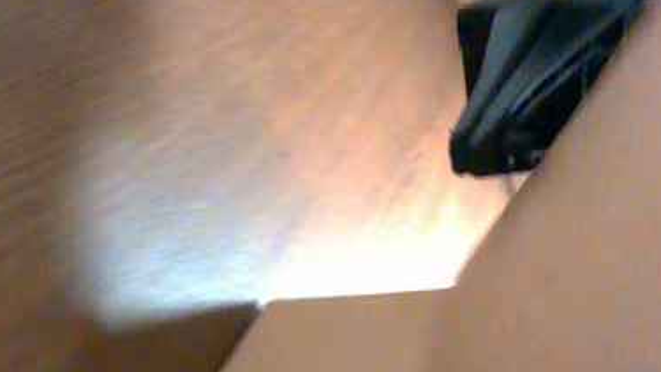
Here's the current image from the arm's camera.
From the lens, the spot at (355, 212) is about 0.421 m away.
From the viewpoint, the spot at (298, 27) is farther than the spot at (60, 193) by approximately 0.194 m.
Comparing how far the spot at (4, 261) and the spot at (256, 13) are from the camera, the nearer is the spot at (4, 261).
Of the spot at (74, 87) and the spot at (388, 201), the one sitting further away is the spot at (388, 201).
